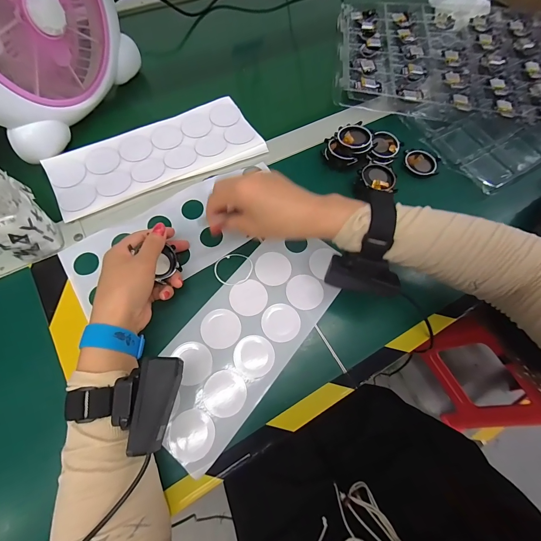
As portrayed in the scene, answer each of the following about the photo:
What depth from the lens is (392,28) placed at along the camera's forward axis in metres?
0.534

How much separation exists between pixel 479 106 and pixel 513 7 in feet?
1.222

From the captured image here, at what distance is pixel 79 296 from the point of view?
321 mm

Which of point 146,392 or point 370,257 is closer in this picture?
point 146,392

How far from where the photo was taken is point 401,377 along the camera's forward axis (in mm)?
1034

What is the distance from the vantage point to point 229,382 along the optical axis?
297 mm

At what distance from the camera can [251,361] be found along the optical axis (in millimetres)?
305

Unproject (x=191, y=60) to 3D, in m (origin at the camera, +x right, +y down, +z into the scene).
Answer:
(-0.160, -0.423, 0.586)

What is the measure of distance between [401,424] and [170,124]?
1.849ft

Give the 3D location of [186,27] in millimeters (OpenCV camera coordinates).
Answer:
(-161, -465, 556)

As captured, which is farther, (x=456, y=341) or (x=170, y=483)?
(x=456, y=341)

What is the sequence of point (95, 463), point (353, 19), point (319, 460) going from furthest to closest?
point (353, 19)
point (319, 460)
point (95, 463)

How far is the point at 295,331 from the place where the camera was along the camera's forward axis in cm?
32.2

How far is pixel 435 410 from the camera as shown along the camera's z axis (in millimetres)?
975

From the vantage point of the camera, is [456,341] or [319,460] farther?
[456,341]

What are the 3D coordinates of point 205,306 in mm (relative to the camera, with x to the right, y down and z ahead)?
(-73, 41, 327)

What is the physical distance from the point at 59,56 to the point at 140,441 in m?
0.462

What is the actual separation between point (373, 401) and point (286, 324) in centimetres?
26.0

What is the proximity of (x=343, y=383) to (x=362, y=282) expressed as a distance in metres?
0.111

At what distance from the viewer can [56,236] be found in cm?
33.9

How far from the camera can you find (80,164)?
39.0 centimetres

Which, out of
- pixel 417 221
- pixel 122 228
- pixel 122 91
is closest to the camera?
pixel 417 221

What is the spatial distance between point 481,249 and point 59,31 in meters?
0.503
